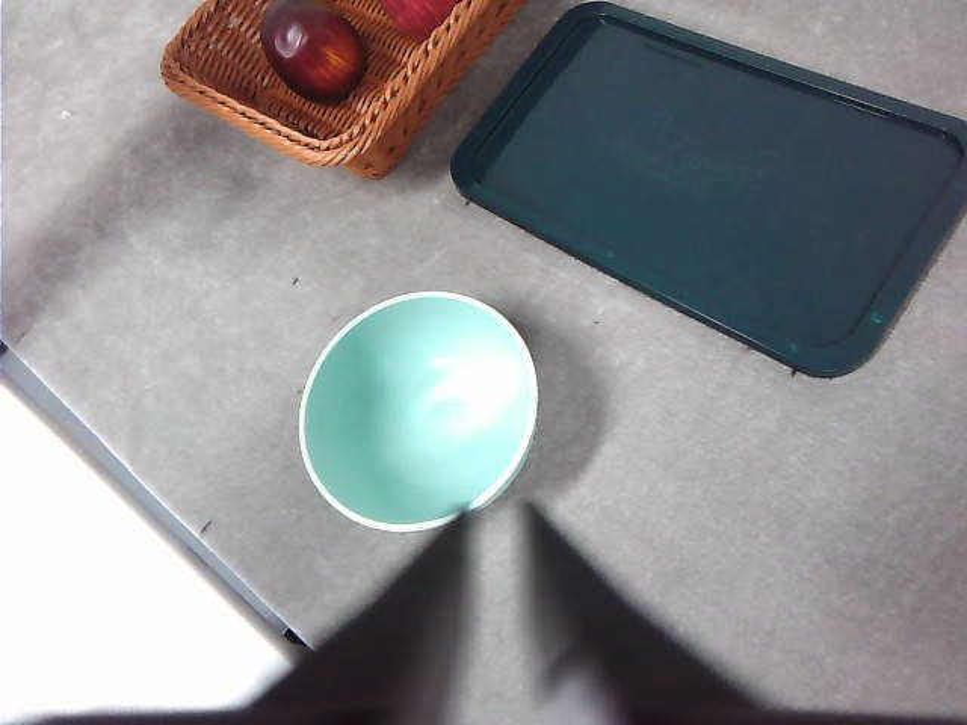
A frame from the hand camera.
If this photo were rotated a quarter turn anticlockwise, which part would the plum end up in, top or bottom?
Bottom
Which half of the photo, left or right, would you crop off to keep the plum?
Right
